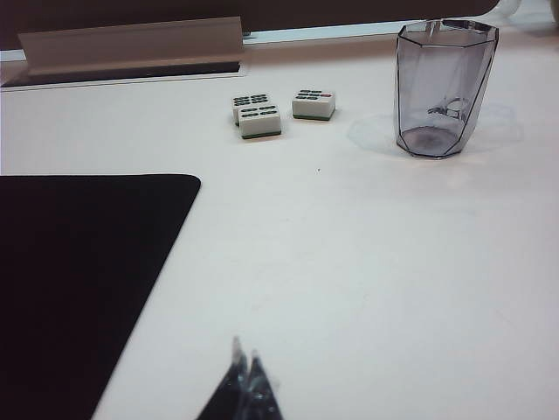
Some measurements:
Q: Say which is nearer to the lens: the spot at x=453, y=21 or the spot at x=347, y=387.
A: spot at x=347, y=387
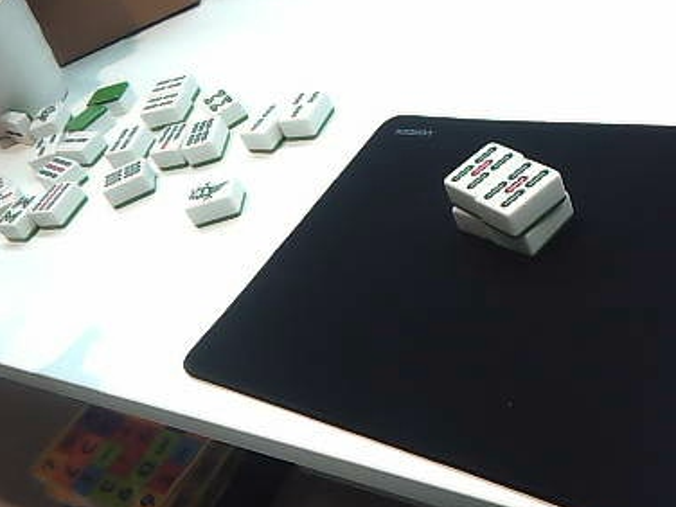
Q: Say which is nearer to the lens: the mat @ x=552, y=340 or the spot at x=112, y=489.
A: mat @ x=552, y=340
